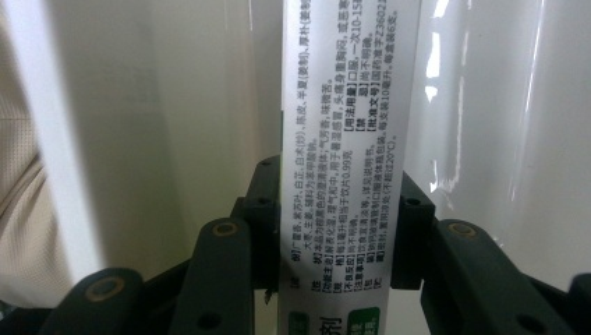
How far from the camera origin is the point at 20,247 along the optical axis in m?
0.244

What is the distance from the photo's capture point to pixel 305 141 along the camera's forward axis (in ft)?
0.225

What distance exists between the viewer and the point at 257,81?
17.4cm

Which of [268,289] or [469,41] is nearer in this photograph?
[268,289]

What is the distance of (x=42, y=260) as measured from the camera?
0.817 feet

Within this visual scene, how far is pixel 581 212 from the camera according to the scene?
18.1 centimetres

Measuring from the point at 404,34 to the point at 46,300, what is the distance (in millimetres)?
363

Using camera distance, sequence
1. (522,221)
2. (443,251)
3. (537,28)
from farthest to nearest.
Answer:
(522,221) > (537,28) > (443,251)

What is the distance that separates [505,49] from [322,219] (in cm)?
15.8

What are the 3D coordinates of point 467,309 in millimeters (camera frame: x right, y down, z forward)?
(32, 26, 55)

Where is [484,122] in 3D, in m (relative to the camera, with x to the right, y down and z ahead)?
(0.108, -0.026, 0.172)

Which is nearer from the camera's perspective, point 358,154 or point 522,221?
point 358,154

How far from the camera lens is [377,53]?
0.209ft

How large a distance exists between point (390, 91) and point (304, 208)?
1.30 inches

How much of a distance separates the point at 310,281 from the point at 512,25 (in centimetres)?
17.2

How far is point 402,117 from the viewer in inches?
2.67

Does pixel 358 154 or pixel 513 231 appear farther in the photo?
pixel 513 231

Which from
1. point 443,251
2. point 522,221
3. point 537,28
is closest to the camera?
point 443,251

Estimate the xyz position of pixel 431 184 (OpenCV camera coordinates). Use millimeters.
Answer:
(83, 11, 183)

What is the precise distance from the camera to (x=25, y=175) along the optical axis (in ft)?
0.791

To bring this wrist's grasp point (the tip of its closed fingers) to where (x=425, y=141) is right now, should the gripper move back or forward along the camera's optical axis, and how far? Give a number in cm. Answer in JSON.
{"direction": "forward", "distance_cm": 6.4}

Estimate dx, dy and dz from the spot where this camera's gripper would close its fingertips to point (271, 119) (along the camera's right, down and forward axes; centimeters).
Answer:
(-2.3, -3.5, 7.1)

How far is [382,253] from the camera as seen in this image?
0.075 metres

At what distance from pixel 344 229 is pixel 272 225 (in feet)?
0.061

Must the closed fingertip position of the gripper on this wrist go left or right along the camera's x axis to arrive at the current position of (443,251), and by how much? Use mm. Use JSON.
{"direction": "right", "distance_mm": 25}

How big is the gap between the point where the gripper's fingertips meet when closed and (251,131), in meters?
0.083
